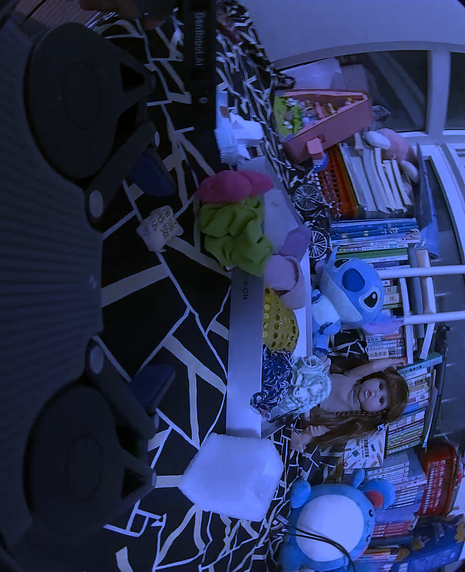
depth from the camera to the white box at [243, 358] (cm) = 23.2
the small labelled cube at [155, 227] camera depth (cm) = 15.8
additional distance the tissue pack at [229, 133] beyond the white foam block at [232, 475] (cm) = 11.1
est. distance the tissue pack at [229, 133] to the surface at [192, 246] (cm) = 15.2
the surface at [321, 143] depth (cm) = 58.9
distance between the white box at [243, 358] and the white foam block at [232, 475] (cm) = 10.6
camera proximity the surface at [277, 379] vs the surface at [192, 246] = surface at [192, 246]
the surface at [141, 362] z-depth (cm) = 14.7
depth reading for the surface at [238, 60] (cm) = 36.6
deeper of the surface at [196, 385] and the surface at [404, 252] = surface at [404, 252]
